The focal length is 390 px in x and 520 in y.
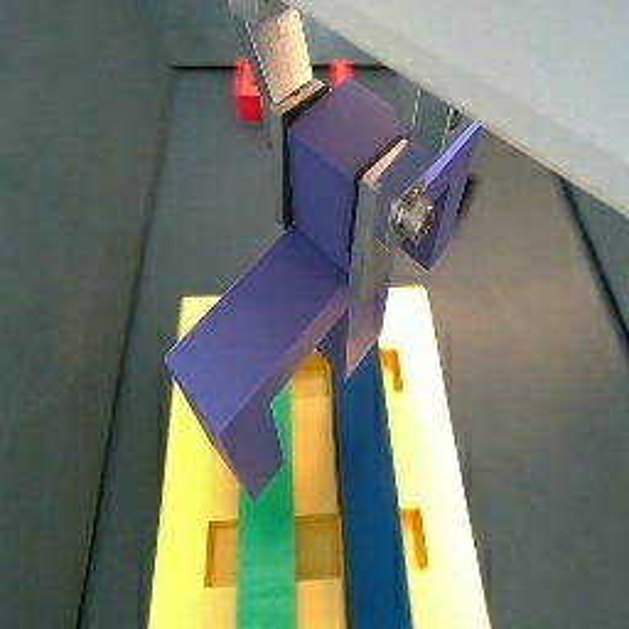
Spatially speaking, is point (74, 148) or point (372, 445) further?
point (74, 148)

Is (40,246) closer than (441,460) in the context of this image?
No

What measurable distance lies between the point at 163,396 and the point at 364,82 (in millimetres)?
450

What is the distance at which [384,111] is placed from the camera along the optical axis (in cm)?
13.7

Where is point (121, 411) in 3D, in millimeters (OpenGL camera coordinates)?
(-179, -68, -368)

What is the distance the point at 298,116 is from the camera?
138mm

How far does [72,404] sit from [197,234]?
0.645ft

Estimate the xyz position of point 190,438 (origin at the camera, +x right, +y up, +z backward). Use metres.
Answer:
(-0.092, -0.072, -0.304)

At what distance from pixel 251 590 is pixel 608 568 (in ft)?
0.988

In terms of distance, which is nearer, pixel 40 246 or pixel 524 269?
pixel 40 246

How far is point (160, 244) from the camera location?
1.483 feet

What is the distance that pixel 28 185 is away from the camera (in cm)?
35.3

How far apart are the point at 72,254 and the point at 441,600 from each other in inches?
15.28

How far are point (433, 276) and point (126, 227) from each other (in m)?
0.350

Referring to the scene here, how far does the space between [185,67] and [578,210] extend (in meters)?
0.573

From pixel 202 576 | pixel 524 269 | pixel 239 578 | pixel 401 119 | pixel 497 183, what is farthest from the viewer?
pixel 497 183

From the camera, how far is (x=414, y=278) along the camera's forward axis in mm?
439

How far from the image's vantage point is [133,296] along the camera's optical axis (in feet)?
1.370

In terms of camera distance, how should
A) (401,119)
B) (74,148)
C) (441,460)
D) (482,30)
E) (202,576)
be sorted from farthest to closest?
(74,148) > (441,460) > (202,576) > (401,119) > (482,30)

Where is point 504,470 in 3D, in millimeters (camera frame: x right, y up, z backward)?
(183, -106, -353)

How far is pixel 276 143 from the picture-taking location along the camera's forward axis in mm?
142

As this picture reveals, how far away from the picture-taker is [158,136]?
512 mm

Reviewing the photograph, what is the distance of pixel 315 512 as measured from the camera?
285mm
